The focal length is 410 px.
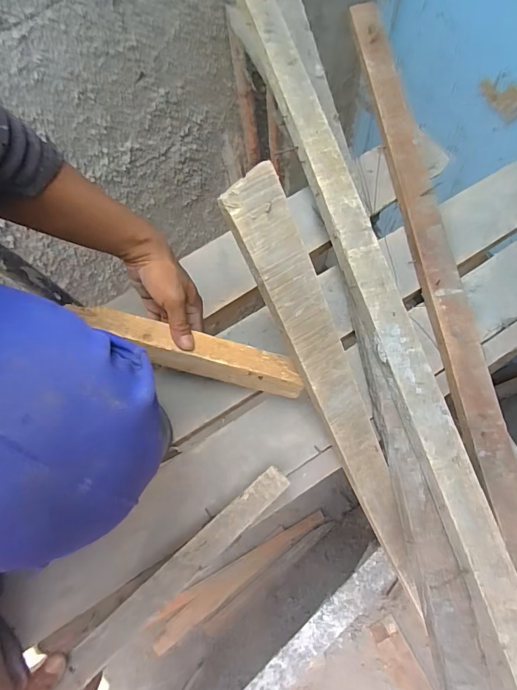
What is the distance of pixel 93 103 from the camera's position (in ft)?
3.06

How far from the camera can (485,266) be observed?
658mm

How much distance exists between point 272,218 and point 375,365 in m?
0.28

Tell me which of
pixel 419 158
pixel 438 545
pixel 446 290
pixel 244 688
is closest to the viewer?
pixel 438 545

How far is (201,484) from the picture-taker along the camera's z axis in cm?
58.3

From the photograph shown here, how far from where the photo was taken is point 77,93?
88.8cm

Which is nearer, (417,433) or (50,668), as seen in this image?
(50,668)

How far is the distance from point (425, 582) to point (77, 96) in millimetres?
1069

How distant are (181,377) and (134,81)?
0.71m

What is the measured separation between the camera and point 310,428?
0.59 metres

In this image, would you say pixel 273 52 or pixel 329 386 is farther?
pixel 273 52

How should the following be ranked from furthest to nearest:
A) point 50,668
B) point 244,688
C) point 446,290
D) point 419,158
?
point 244,688 > point 419,158 > point 446,290 > point 50,668

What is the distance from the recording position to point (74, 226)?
429mm

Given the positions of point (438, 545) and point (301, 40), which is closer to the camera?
point (438, 545)

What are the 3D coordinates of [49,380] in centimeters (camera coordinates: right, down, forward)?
(-11.1, 2.0, 23.3)

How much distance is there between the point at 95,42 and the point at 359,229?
66.5 centimetres

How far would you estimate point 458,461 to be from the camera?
0.51 m

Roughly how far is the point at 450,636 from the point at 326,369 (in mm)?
368

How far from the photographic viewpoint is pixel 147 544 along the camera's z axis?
0.56 m

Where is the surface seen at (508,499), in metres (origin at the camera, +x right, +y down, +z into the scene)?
(0.340, 0.210, 0.524)

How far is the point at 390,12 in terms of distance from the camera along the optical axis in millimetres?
1143

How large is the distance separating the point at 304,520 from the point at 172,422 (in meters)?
1.81

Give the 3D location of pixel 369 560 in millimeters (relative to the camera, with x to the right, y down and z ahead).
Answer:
(375, 718, 1316)
